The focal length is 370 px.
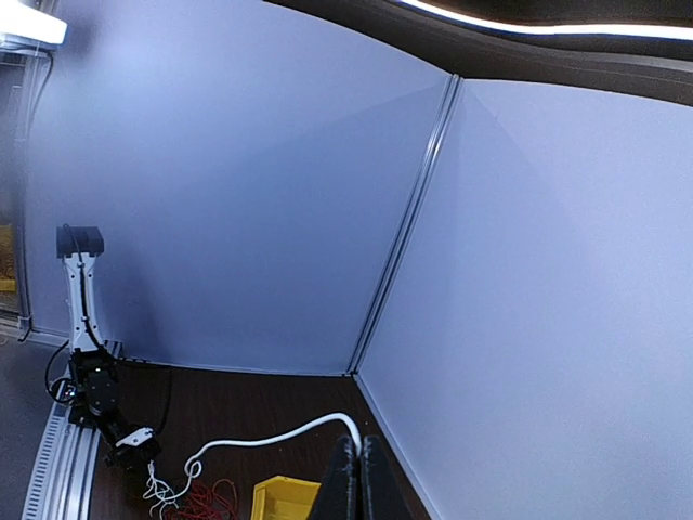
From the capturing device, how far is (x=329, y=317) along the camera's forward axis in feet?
3.50

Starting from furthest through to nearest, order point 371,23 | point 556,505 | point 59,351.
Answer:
point 371,23
point 59,351
point 556,505

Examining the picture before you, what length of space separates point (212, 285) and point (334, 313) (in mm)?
361

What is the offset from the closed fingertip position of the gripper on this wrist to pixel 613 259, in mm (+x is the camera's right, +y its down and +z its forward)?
(411, -51, 387)

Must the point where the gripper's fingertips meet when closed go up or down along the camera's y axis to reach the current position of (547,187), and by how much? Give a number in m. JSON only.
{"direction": "up", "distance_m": 0.185}

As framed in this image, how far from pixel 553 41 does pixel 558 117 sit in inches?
85.85

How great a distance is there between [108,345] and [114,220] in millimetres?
361

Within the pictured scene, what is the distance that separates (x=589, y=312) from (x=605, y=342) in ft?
0.19

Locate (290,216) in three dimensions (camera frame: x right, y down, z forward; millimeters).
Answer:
(-151, -102, 900)

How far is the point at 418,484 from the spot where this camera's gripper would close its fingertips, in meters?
0.86

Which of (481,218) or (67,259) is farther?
(481,218)

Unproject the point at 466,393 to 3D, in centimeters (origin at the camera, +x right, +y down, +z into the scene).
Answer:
(24.4, 29.1, 72.5)

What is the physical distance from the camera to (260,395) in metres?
0.91

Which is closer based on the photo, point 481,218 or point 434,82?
point 481,218

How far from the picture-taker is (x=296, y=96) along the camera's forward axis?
0.78 m

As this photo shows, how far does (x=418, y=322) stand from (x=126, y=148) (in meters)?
0.82

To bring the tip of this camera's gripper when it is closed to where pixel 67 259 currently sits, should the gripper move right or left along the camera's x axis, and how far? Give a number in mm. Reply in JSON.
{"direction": "left", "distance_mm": 500}

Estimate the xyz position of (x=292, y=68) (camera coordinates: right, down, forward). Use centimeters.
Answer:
(-13.3, -42.7, 75.1)

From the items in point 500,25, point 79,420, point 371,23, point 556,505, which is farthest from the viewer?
point 371,23

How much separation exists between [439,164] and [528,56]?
2533 mm

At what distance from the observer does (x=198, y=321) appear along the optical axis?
926 millimetres

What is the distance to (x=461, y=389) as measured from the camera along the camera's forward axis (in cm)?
74.1

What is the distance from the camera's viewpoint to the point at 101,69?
1.955ft

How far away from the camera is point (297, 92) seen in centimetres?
77.9

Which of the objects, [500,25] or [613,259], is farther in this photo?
[500,25]

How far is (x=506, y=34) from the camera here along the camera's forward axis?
7.929ft

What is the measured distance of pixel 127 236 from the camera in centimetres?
77.0
